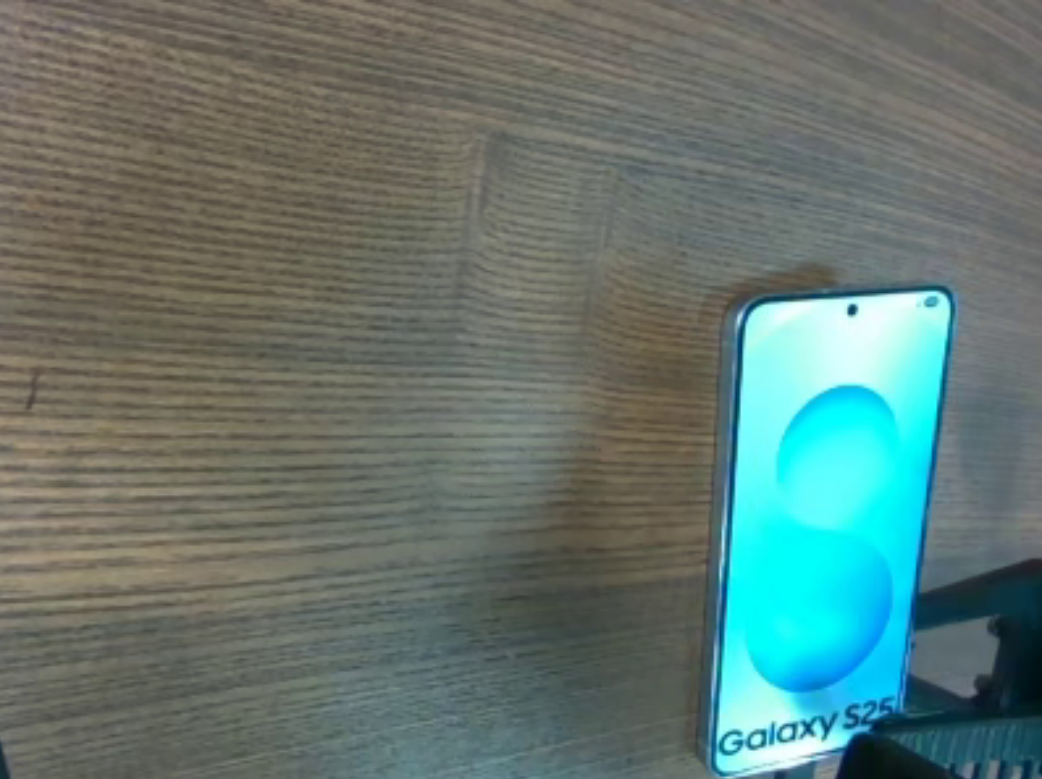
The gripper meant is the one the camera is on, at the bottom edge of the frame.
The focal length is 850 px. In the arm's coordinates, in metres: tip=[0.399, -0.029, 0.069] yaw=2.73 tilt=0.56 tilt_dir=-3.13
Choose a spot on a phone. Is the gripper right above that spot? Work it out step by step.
Phone: at (833, 381)
Spot straight below the gripper: (213, 556)
Gap right in the image ≈ 0.174 m
Gap up in the image ≈ 0.027 m
Image right, in the arm's axes = (cos(yaw), sin(yaw)) = (cos(2.73), sin(2.73)) = (-0.916, 0.400)
Image up, in the arm's axes = (-sin(yaw), cos(yaw)) = (-0.400, -0.916)
Move = gap right × image right + gap up × image up = 0.174 × (-0.916, 0.400) + 0.027 × (-0.400, -0.916) = (-0.170, 0.045) m
New position = tip + move = (0.399, -0.029) + (-0.170, 0.045) = (0.229, 0.016) m
Length of the move = √((-0.170)² + 0.045²) = 0.176 m
Lined up (within 0.02 m)? 0.176 ≥ 0.02, so no
